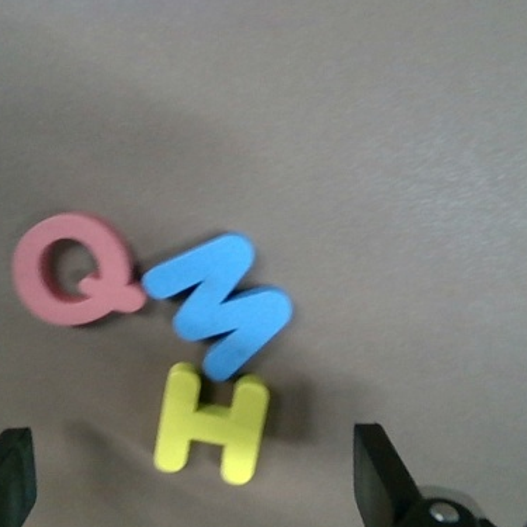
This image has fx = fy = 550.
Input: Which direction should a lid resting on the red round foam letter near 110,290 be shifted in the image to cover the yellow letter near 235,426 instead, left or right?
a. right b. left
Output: a
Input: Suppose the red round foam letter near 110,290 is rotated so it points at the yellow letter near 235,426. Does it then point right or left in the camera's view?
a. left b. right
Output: b
